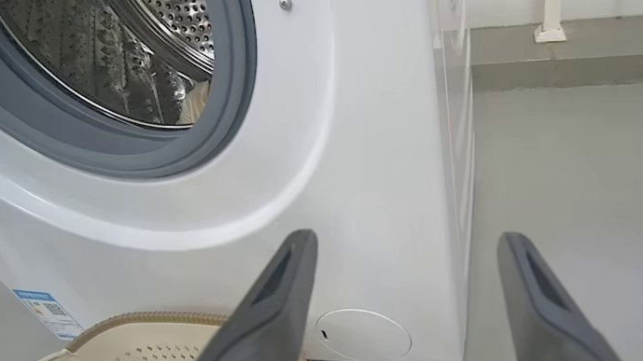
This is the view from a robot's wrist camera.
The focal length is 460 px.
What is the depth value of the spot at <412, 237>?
I'd estimate 15.1 inches.
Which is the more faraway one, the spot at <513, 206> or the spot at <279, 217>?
That would be the spot at <513, 206>.
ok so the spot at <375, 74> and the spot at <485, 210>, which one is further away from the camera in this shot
I think the spot at <485, 210>.
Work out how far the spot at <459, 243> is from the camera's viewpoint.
Looks like 16.7 inches.
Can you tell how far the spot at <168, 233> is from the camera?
It's about 19.2 inches away.
